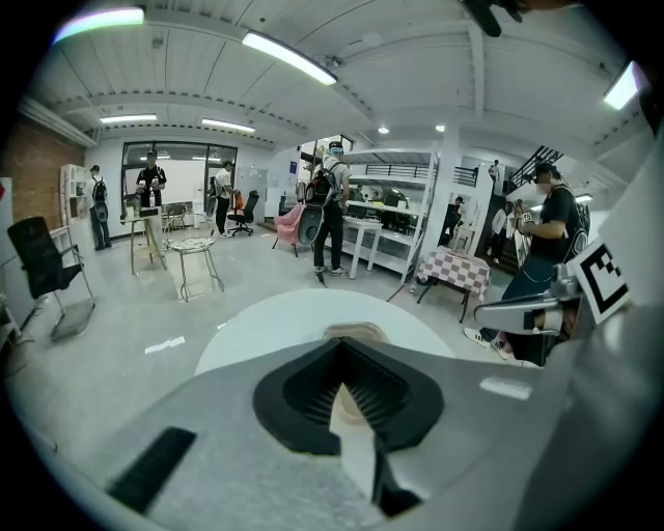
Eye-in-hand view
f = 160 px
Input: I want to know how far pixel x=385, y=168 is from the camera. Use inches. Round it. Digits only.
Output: 282
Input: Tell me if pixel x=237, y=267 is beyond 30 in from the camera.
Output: Yes
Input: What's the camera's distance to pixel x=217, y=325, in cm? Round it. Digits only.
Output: 102
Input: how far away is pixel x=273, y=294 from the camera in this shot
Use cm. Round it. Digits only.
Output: 154
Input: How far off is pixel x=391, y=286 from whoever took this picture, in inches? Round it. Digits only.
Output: 80
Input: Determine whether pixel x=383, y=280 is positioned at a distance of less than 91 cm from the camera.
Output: No
